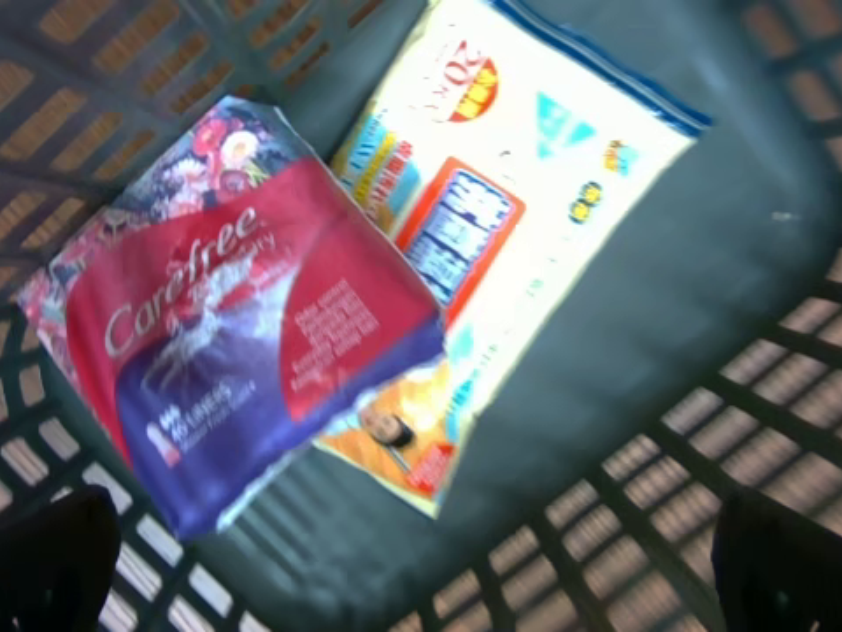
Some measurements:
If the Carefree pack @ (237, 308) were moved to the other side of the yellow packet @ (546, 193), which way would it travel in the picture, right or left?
right

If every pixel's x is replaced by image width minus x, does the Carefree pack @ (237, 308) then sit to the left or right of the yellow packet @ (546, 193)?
right

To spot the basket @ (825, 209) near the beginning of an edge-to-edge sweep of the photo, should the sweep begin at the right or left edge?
right

